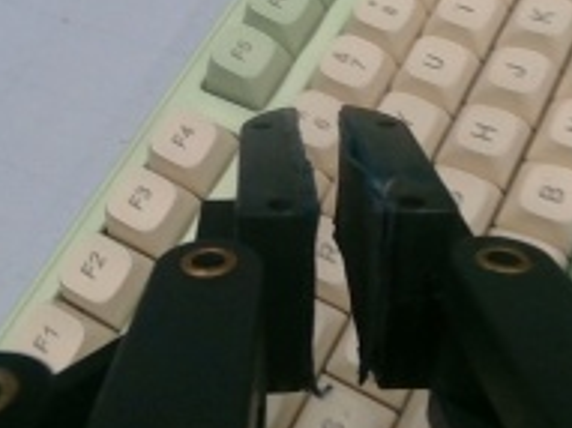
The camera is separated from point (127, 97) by 22.2 centimetres.
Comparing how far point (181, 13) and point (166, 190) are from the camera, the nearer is point (166, 190).
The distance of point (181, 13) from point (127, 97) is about 3.9 centimetres.
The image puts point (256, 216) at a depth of 8.3 centimetres.
